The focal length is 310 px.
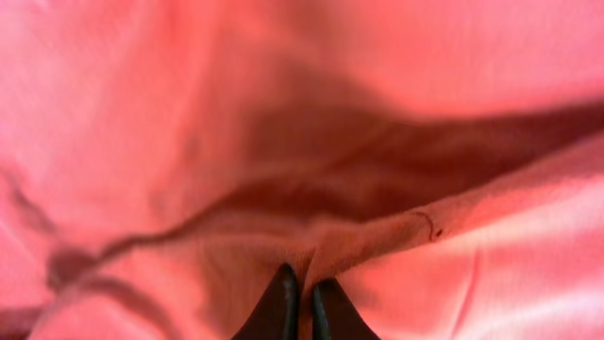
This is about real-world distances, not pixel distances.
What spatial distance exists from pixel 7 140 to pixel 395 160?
215 millimetres

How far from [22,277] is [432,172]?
0.228 meters

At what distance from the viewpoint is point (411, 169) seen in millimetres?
151

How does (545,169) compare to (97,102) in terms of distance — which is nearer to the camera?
(545,169)

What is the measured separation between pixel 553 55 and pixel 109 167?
0.774 ft

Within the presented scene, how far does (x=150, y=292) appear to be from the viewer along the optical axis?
0.162m

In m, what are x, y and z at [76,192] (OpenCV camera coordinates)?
(-0.124, 0.012, 0.166)

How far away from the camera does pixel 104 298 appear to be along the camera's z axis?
0.164 meters

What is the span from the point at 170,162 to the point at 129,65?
0.059 meters

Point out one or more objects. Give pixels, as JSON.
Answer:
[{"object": "red cloth", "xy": [378, 240]}]

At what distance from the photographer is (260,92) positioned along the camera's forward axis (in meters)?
0.162

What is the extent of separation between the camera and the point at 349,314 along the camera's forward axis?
0.205ft

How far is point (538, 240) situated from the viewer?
142 mm

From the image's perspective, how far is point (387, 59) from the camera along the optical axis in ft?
0.508

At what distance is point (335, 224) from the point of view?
15.1 cm

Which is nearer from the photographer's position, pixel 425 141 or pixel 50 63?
pixel 425 141

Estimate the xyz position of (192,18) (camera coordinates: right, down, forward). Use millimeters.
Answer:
(-61, -84, 167)
